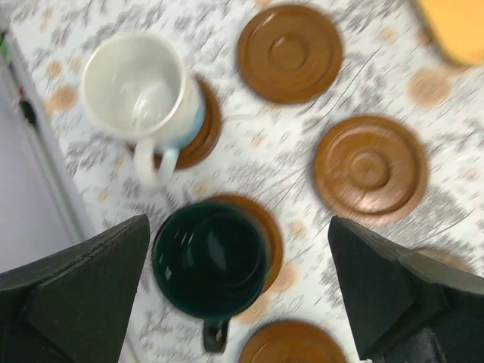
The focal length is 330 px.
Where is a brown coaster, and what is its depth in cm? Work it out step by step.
Pixel: (290, 43)
Edges: (237, 54), (342, 54)
Apparent size = 342 − 237 = 105 px
Actual size ≈ 10.8 cm
Depth = focal length × actual size / apparent size = 330 × 10.8 / 105 = 33.9 cm
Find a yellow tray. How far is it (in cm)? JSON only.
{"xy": [481, 29], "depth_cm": 32.0}
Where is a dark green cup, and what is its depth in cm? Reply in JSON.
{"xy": [209, 259], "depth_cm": 32.1}
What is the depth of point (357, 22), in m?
0.34
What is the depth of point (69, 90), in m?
0.37
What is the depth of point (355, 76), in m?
0.33
